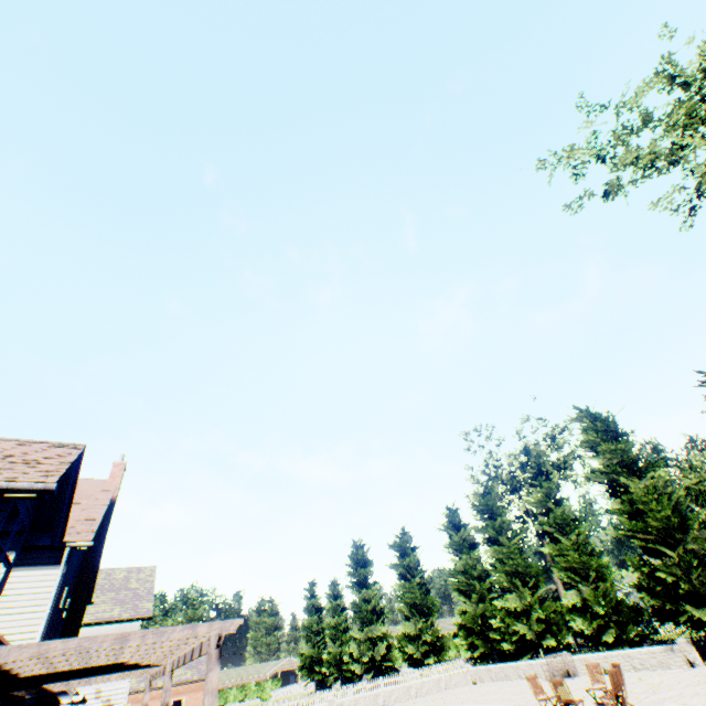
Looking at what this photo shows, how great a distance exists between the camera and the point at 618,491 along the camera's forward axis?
22.5m

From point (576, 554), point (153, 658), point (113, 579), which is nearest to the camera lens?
point (153, 658)

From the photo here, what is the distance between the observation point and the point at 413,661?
99.3 feet

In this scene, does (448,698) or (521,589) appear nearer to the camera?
(448,698)

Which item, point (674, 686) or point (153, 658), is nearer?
point (153, 658)

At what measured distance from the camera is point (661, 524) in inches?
766

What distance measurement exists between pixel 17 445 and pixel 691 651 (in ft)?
86.4

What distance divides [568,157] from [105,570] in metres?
42.7

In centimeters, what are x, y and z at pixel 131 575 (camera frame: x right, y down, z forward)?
(-1868, 1877, 2981)

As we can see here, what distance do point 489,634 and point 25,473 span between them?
3389 cm

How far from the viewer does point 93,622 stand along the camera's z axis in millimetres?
24094

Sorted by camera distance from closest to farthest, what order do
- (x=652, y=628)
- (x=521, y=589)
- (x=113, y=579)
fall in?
(x=521, y=589) → (x=113, y=579) → (x=652, y=628)

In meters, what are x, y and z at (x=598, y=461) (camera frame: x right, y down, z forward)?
(15.96, 7.07, 22.95)

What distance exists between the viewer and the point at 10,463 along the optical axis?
21.0 ft

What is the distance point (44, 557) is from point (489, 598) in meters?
30.7

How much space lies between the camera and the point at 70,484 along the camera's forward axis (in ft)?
25.5

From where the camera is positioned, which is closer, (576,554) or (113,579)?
(576,554)

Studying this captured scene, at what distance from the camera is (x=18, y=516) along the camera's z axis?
6.72m

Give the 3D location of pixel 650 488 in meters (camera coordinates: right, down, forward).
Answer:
(17.00, 7.73, 20.19)

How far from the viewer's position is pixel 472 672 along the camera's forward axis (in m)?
25.0

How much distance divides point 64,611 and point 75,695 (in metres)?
4.33

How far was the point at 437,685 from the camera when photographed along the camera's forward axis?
23828 millimetres

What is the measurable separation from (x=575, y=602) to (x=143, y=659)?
26.0m
